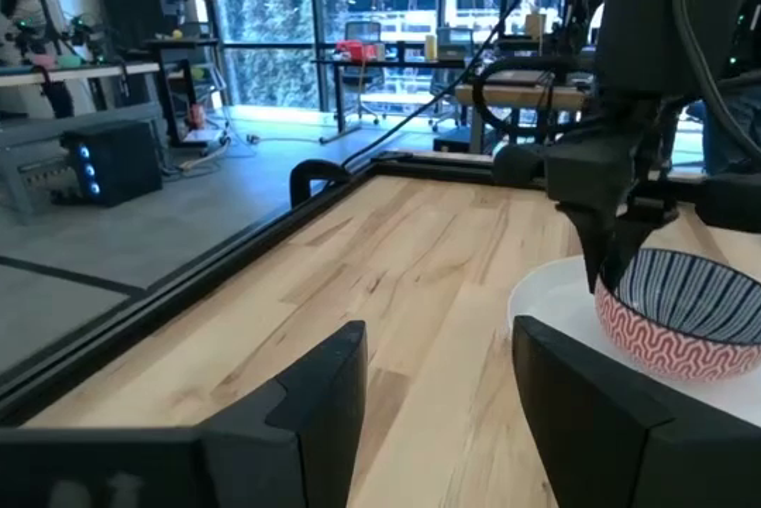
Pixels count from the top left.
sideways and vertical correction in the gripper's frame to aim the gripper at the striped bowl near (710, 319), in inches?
Right 9.2 inches, down 4.2 inches

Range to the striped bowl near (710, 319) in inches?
13.8 inches

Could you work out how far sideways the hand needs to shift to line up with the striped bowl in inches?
Right 9.2 inches

